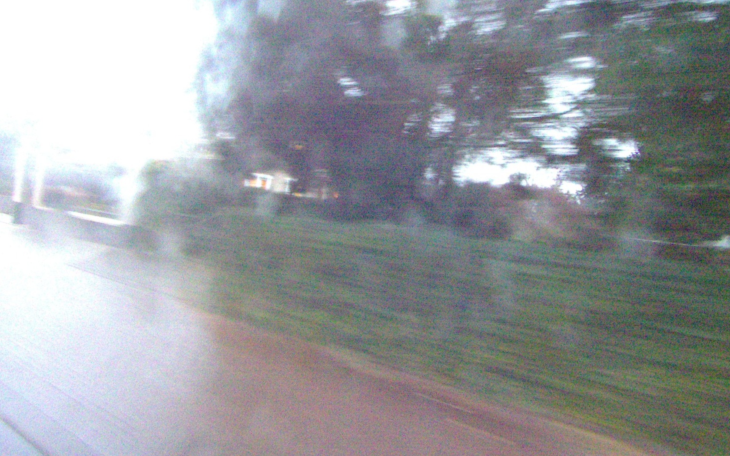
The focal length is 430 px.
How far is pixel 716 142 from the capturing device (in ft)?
8.01

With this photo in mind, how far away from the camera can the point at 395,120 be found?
519cm

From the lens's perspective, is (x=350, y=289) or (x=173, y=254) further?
(x=173, y=254)

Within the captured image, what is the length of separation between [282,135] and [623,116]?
25.2ft

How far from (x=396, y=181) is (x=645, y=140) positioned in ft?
9.50

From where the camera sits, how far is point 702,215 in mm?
8347

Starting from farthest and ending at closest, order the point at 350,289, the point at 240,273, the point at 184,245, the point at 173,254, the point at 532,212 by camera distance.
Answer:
the point at 532,212 > the point at 184,245 > the point at 173,254 > the point at 240,273 > the point at 350,289

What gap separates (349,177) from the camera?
5.85m

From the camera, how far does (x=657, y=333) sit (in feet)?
10.1

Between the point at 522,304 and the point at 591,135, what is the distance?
1345 mm

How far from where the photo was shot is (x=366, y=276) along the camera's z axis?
163 inches

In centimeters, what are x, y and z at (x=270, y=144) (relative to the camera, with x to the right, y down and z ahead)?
(-199, -167, 893)

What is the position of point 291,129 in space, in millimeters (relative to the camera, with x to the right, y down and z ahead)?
(-1559, -1996, 9027)

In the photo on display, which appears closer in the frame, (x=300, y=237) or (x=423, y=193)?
(x=300, y=237)

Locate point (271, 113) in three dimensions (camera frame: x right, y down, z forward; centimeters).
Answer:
(-122, -144, 560)

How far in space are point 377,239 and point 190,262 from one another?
7019mm

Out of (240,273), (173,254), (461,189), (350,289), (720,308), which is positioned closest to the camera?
(720,308)

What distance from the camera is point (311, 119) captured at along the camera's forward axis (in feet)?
30.5

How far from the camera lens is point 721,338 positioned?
2882 mm

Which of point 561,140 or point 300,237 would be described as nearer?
point 561,140

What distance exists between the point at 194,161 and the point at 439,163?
31.7ft

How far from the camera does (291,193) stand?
1051 centimetres

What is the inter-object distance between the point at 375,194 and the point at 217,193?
805cm
